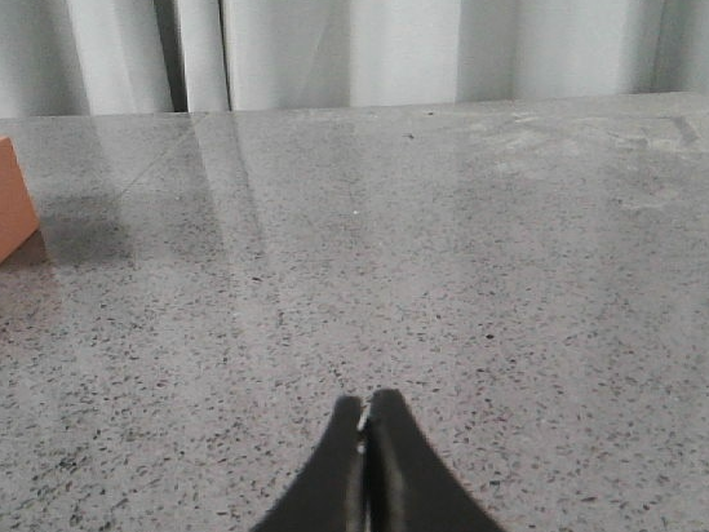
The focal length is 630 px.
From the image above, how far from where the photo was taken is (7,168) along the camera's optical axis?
37.4cm

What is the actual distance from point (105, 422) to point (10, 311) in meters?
0.115

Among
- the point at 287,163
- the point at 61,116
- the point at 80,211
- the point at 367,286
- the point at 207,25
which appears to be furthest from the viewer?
the point at 61,116

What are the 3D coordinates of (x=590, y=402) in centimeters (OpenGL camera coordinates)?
(8.7, -5.0, -23.4)

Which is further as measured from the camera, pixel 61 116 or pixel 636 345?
pixel 61 116

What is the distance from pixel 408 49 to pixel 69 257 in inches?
15.35

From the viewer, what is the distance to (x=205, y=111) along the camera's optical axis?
657 millimetres

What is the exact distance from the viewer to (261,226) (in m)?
0.394

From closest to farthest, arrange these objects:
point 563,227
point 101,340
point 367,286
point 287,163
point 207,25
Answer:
point 101,340
point 367,286
point 563,227
point 287,163
point 207,25

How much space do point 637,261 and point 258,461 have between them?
8.68 inches

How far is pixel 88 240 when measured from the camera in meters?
0.390

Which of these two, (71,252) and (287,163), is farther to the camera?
(287,163)

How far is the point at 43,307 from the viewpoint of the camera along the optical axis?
321 mm

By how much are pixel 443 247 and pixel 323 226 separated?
0.256 ft

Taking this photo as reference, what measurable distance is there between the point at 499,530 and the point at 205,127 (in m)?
0.579

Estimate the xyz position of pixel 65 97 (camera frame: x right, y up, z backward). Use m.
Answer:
(-0.310, 0.181, -0.695)

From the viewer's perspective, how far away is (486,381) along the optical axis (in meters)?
0.248

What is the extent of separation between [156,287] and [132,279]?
19 millimetres

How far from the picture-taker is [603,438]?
0.715 feet

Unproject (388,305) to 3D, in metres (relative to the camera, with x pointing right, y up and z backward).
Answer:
(0.016, -0.019, -0.303)

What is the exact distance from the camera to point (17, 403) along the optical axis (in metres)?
0.254

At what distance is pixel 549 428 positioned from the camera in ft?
0.733

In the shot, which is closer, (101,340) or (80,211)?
(101,340)
